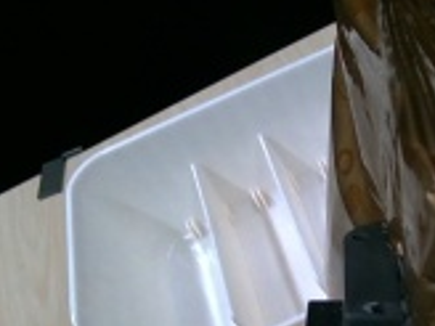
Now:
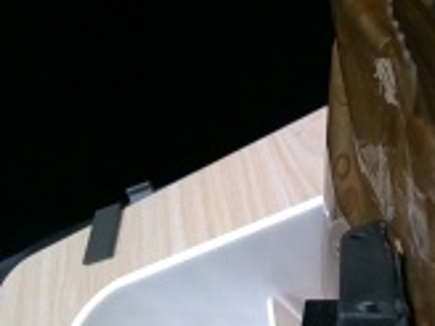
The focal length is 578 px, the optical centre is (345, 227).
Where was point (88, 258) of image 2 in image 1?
[42, 194]
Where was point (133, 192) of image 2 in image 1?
[70, 153]
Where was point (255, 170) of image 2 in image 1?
[170, 125]
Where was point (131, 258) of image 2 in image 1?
[77, 190]
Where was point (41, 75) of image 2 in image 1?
out of view
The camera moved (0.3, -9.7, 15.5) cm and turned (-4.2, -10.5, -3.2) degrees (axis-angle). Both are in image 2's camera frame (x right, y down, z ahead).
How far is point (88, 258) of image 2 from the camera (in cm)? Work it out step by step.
In image 1: (42, 194)
Lens distortion: small
With the camera's turn undone = (42, 194) rotated by (4.2, 10.5, 3.2) degrees = (168, 142)
Parallax in y = 142 − 258 = -116 px
Pixels from centre = 142 − 227 = -85 px
Depth = (focal length × move down − pixels from centre × move ahead) ÷ parallax = (578 × (-9.7) − (-85) × 15.5) ÷ (-116) = (-5606.6 − (-1317.5)) ÷ (-116) = -4289.1 ÷ (-116) = 37.0 cm
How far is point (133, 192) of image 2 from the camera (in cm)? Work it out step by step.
In image 1: (70, 153)
Lens distortion: small
With the camera's turn undone = (70, 153) rotated by (4.2, 10.5, 3.2) degrees = (194, 104)
Parallax in y = 104 − 192 = -88 px
Pixels from centre = 104 − 227 = -123 px
Depth = (focal length × move down − pixels from centre × move ahead) ÷ parallax = (578 × (-9.7) − (-123) × 15.5) ÷ (-88) = (-5606.6 − (-1906.5)) ÷ (-88) = -3700.1 ÷ (-88) = 42.0 cm
